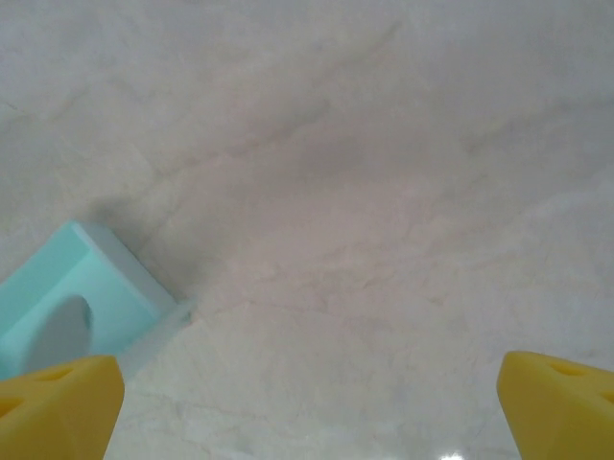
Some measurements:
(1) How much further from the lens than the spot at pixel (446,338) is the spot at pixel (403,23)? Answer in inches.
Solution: 1.8 inches
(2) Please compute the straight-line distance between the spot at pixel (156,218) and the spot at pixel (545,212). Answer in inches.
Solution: 11.9 inches
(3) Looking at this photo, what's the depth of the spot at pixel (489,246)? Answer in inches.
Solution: 11.1 inches
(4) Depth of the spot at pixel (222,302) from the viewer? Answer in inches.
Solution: 11.4 inches
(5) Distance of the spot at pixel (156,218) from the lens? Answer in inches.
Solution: 12.0 inches
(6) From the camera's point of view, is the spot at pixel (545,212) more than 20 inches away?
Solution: no
